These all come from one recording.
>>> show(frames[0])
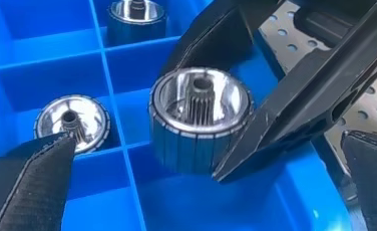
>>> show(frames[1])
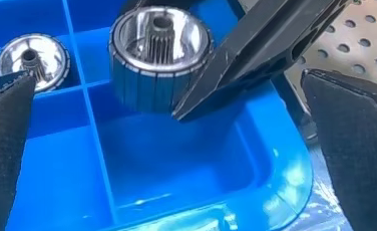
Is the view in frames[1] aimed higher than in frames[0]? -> no
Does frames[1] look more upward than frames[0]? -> no
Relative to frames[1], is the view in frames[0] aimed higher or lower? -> higher
